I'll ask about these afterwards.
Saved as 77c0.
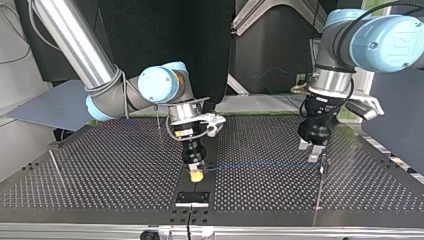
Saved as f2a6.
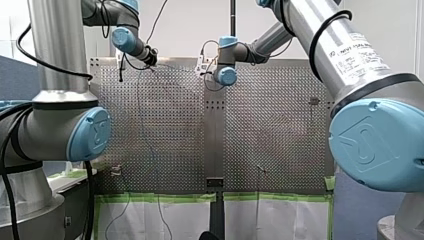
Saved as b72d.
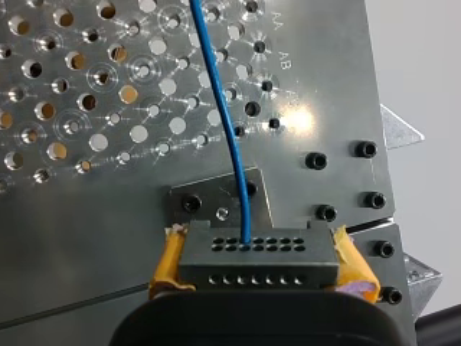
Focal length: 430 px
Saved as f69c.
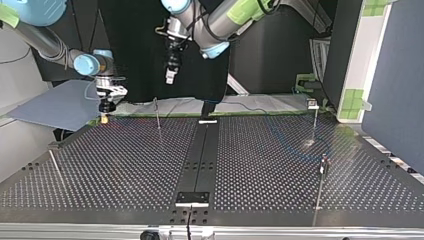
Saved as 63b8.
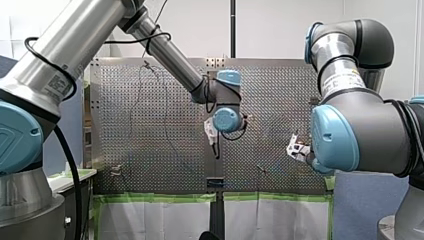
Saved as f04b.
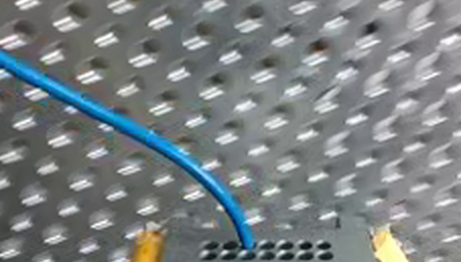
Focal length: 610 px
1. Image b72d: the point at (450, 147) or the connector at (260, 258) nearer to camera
Of the point at (450, 147) and the connector at (260, 258), the shallower in depth is the connector at (260, 258).
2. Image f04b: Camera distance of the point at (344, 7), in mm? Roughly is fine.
The camera sees the point at (344, 7) at a depth of 223 mm.
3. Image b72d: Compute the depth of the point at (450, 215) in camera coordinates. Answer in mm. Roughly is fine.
The point at (450, 215) lies at roughly 296 mm from the camera.
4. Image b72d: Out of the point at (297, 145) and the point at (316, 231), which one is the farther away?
Of the point at (297, 145) and the point at (316, 231), the one sitting further away is the point at (297, 145).
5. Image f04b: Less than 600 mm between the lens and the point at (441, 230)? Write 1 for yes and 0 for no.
1
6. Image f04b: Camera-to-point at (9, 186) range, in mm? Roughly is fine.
The point at (9, 186) lies at roughly 243 mm from the camera.
